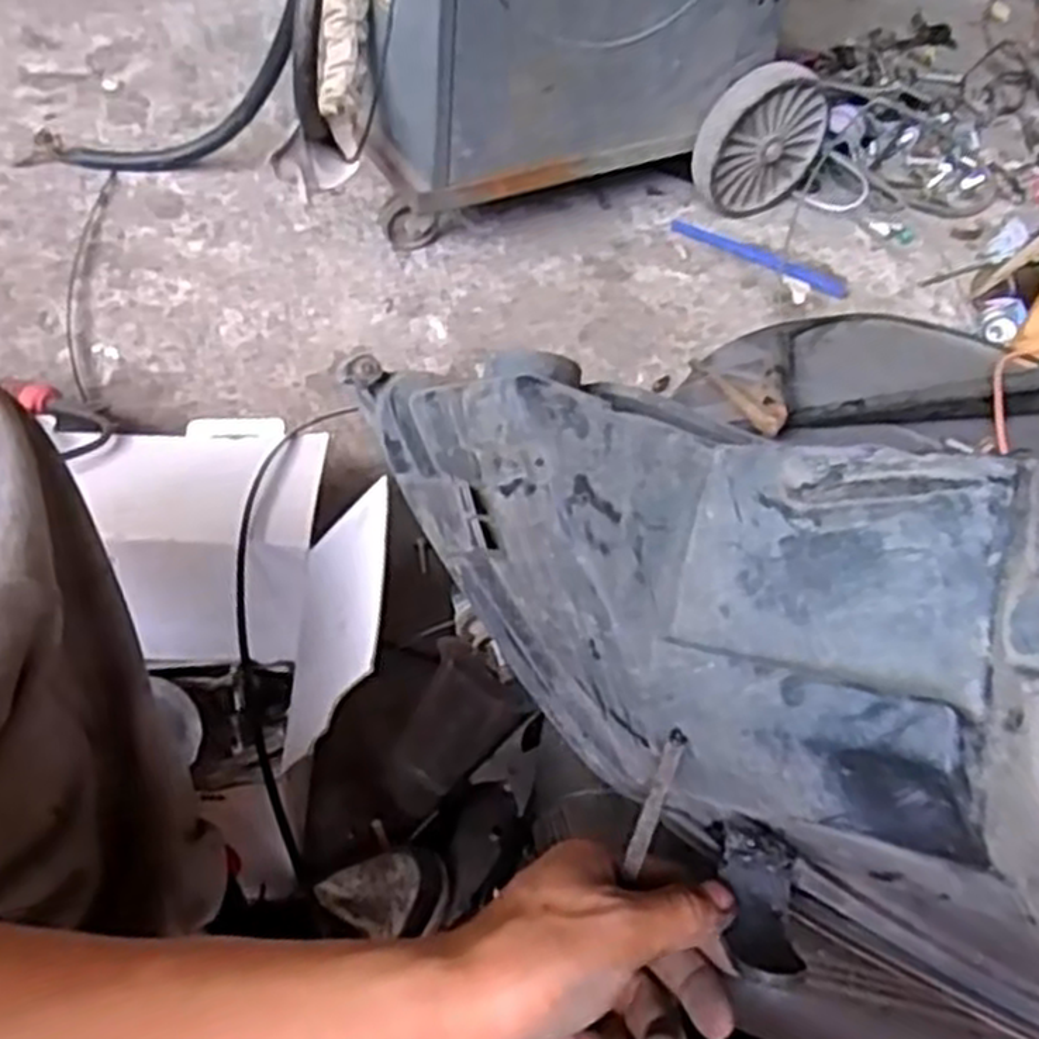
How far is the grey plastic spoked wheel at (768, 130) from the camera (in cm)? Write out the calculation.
Edge pixels: (760, 66), (759, 213)
Actual size ≈ 18.9 cm
Apparent size = √((760 - 759)² + (213 - 66)²) = 147 px
Focal length ≈ 1030 px
Distance from the camera = focal length · actual size / apparent size = 1030 · 18.9 / 147 = 132.4 cm
